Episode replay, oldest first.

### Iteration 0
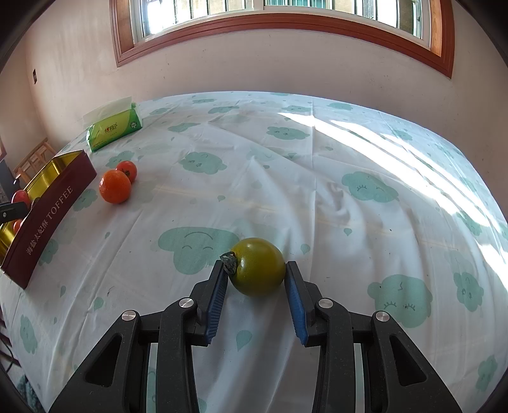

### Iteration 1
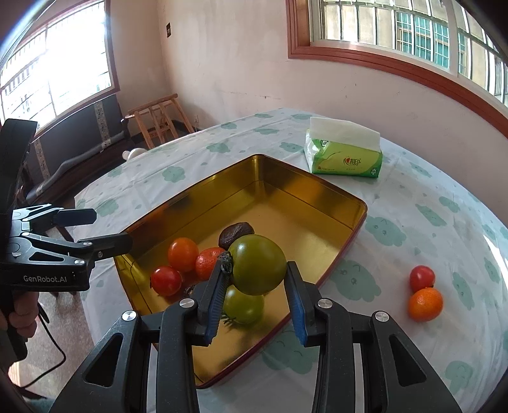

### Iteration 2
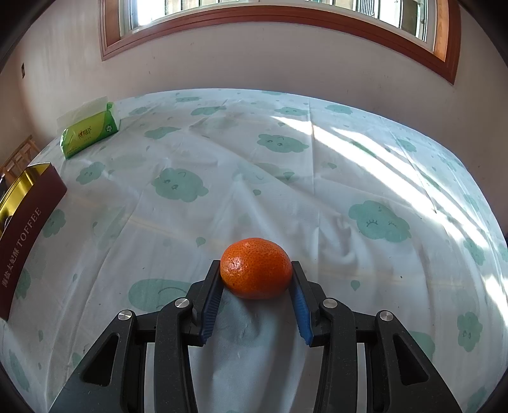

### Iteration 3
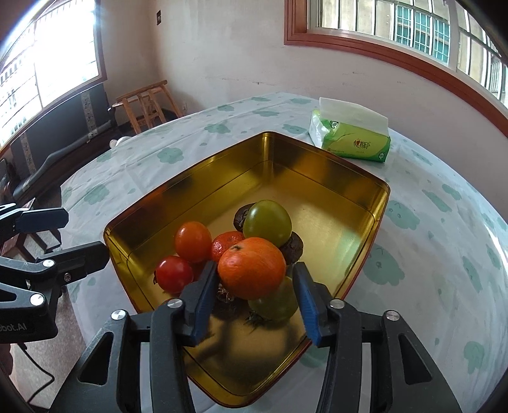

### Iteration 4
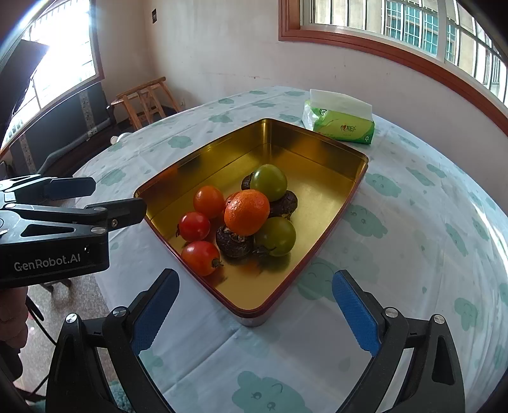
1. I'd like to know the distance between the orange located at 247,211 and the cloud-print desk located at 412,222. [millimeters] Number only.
229
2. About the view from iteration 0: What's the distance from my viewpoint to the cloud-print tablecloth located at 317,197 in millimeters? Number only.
178
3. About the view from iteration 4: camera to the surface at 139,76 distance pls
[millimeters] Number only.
1846
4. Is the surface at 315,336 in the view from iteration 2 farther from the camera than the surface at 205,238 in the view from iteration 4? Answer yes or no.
No.
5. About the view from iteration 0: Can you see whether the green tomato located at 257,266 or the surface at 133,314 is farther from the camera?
green tomato located at 257,266
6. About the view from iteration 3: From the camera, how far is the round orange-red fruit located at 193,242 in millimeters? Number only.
153
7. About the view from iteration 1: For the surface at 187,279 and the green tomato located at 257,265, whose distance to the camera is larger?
surface at 187,279
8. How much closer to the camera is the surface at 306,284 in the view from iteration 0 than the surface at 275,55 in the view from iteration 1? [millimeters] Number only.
688
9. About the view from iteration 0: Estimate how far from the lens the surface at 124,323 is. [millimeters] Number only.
58
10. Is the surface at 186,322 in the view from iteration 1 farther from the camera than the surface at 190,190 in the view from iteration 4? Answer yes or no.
No.
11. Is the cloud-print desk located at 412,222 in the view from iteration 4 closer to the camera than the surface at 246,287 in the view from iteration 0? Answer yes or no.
No.
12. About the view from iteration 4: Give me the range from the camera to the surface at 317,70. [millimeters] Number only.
689
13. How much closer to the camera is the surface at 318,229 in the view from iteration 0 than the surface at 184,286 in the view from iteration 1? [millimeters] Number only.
31
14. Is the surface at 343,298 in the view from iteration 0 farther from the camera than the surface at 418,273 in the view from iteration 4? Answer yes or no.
No.
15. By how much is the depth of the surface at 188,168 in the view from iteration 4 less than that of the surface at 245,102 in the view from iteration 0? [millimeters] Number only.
164
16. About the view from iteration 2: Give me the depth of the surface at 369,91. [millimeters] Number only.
478
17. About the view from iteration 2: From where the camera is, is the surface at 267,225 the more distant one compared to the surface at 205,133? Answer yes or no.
No.
